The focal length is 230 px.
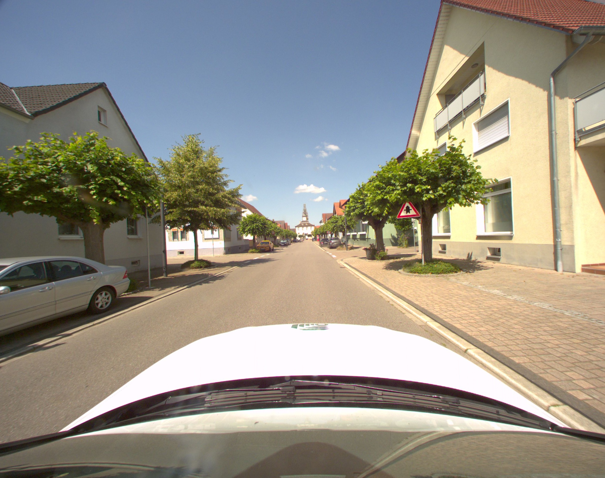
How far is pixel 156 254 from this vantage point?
49.3ft

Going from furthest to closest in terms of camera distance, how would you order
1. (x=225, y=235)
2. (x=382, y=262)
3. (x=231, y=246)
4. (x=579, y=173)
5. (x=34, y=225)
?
1. (x=231, y=246)
2. (x=225, y=235)
3. (x=382, y=262)
4. (x=34, y=225)
5. (x=579, y=173)

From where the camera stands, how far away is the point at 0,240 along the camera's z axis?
7448 mm

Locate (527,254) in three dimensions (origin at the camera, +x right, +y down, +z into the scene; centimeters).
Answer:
(779, 58, 799)

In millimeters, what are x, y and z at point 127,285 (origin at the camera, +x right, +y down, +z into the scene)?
(-4838, 1261, 6109)

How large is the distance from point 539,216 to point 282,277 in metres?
9.11

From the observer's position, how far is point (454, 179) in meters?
6.97

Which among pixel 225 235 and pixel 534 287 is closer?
pixel 534 287

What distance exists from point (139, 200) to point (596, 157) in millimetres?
14277

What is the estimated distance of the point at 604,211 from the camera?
21.7ft

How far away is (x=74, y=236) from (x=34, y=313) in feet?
26.5

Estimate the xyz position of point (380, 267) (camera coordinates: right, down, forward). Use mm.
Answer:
(3514, 1406, 10733)

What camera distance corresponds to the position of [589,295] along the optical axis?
4.69 m

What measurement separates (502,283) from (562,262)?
262 cm

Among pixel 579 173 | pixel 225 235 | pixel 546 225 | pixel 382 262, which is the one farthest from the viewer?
pixel 225 235

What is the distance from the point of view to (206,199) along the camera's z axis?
523 inches

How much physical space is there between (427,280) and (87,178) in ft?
35.8

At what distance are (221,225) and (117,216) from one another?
23.2ft

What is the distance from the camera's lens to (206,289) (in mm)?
7526

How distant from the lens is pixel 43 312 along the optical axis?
13.8ft

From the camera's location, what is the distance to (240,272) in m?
11.7

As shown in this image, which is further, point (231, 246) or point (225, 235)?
point (231, 246)

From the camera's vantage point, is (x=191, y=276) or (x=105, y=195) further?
(x=191, y=276)
